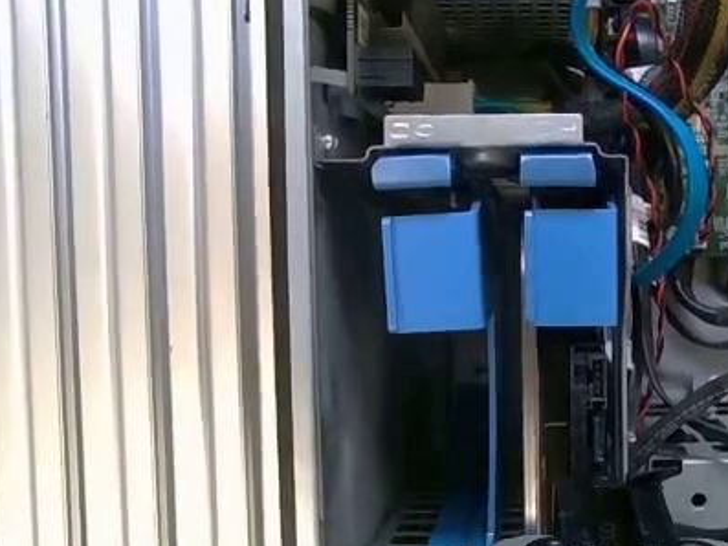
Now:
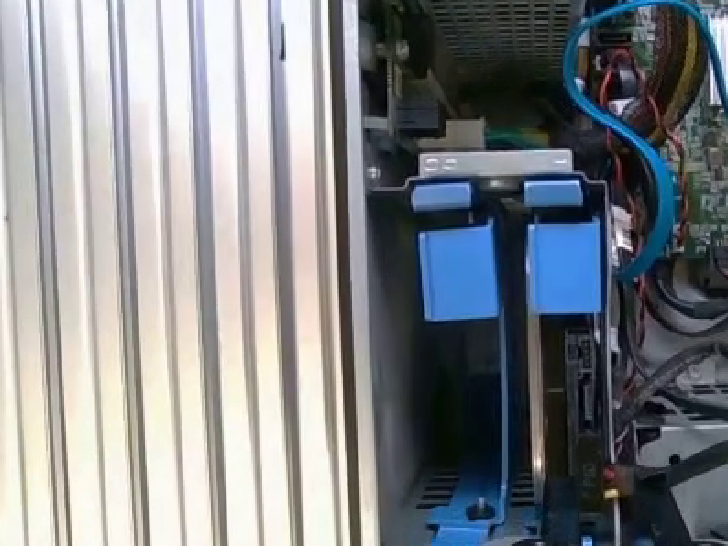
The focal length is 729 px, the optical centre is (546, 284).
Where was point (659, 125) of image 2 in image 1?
[685, 96]
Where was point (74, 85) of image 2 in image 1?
[4, 45]
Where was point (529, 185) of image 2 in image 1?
[526, 159]
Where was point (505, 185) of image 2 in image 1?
[496, 160]
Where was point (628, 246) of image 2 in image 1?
[644, 241]
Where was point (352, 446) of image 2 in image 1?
[290, 495]
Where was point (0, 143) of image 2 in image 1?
out of view
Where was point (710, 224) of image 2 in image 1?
out of view
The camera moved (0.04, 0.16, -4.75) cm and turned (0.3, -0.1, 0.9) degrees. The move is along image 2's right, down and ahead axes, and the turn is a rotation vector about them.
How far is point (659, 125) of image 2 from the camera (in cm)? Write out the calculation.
In image 1: (685, 96)
Lens distortion: small
Corrected for the turn = (685, 96) rotated by (-0.3, 0.1, -0.9) degrees = (683, 98)
Shift in y = 98 − 125 = -27 px
Pixels from centre = 98 − 284 = -186 px
Depth = (focal length × move down − pixels from centre × move ahead) / shift = (729 × 0.16 − (-186) × (-4.75)) / (-27) = (116.64 − 883.5) / (-27) = -766.86 / (-27) = 28.4 cm
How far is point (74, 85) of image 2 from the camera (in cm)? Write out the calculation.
In image 1: (4, 45)
Lens distortion: too large to triangulate
Depth by eye ≈ 35.6 cm
